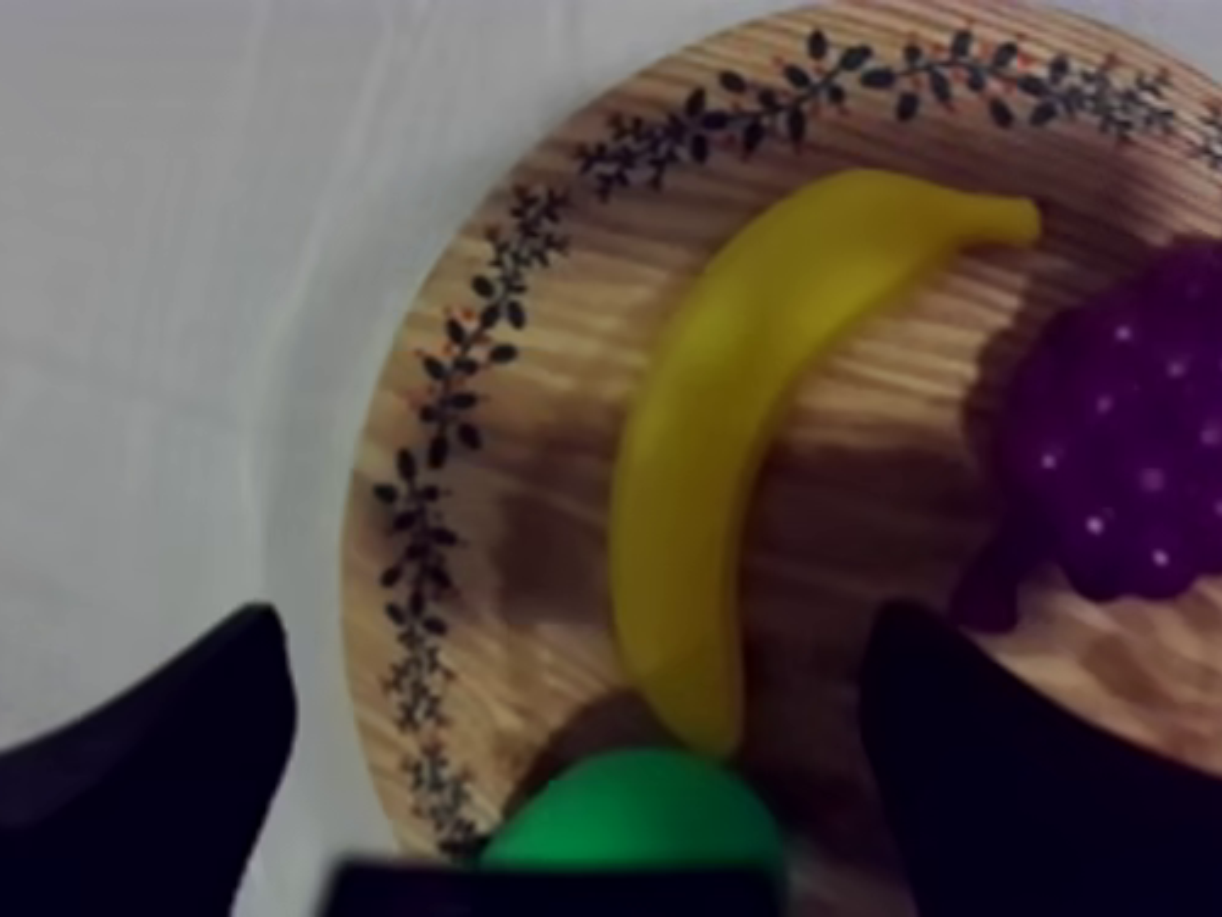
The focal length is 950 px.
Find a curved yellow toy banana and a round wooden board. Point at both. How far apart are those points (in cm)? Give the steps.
Curved yellow toy banana: pixel (835, 249), depth ~ 19.2 cm
Round wooden board: pixel (1011, 101), depth ~ 19.7 cm
Gap across the image ~ 6.2 cm
Depth gap = 19.7 - 19.2 = 0.5 cm
Distance = sqrt(gap across the image**2 + depth gap**2) = sqrt(6.2**2 + 0.5**2) = 6.2 cm
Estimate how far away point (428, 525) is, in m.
0.247
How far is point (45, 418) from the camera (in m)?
0.305
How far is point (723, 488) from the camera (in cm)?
20.0
